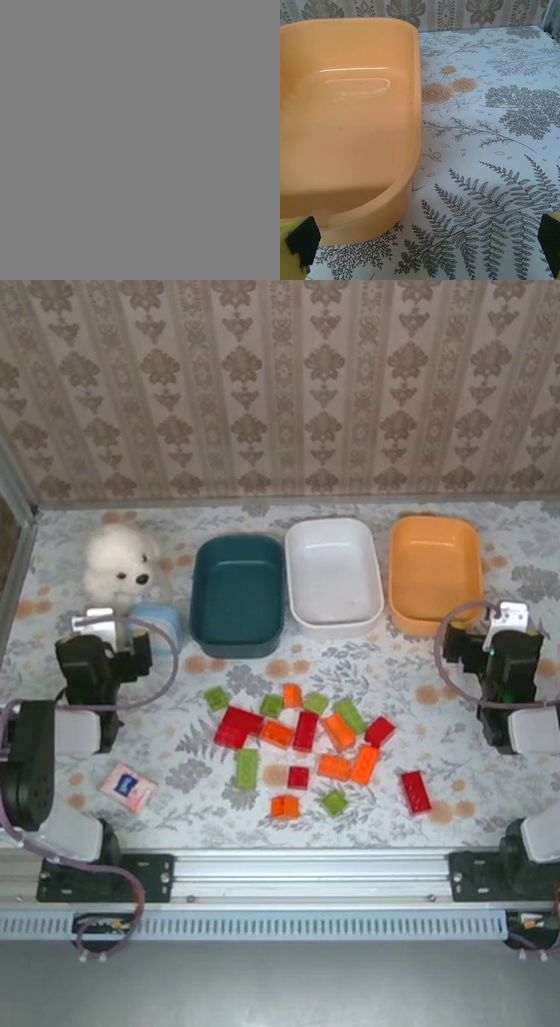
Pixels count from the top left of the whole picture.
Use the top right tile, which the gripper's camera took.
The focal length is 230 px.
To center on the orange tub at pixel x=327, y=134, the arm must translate left.
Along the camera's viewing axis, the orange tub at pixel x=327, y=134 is 22.5 cm out.
